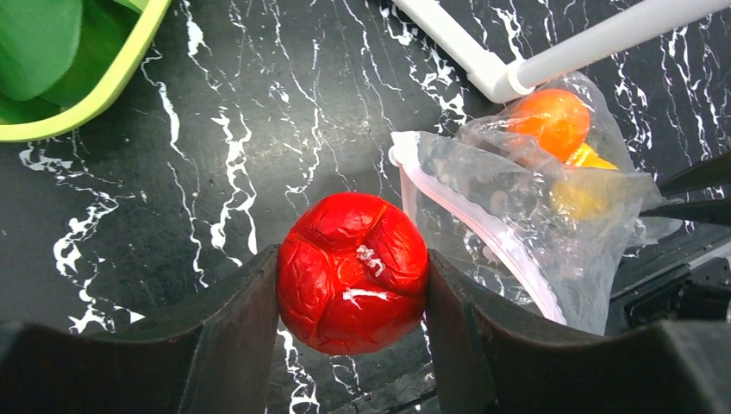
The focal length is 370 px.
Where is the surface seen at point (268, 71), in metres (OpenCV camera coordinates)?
(-0.078, -0.120, 0.320)

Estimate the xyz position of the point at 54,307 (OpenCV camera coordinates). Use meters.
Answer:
(-0.223, 0.071, 0.270)

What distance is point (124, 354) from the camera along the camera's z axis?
0.045 m

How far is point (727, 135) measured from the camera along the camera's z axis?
52.7 cm

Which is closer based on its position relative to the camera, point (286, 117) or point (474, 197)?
point (474, 197)

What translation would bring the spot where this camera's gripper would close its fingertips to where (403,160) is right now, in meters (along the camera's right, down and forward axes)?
(0.032, -0.050, 0.094)

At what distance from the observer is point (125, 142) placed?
0.284m

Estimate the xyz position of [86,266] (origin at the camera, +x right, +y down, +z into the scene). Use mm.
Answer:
(-204, 42, 276)

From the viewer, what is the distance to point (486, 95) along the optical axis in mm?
376

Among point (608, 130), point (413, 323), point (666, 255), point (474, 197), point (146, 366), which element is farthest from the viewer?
point (666, 255)

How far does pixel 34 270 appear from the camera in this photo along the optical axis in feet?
0.872

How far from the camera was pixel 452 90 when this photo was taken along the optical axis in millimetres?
379

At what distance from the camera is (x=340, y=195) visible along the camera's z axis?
0.451 feet

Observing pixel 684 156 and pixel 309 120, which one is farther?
pixel 684 156

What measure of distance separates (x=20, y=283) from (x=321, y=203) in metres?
0.268

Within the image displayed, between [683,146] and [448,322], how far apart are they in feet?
1.922

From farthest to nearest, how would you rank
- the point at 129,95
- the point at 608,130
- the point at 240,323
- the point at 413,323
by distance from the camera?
the point at 608,130 → the point at 129,95 → the point at 413,323 → the point at 240,323

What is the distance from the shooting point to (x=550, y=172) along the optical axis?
245mm

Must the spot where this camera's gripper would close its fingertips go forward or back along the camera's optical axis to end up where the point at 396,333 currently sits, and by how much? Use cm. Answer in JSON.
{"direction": "back", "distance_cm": 2.4}

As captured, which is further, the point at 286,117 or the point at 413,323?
the point at 286,117

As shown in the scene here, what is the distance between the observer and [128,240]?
285 mm

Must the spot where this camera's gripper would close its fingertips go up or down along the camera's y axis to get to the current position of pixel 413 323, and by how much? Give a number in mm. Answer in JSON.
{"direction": "down", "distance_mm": 21}

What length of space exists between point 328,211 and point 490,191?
0.481 ft

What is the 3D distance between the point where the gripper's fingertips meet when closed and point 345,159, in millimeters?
203

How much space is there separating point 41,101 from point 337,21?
0.772 ft

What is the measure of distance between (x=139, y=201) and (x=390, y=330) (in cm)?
24.9

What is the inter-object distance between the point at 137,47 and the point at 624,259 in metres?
0.549
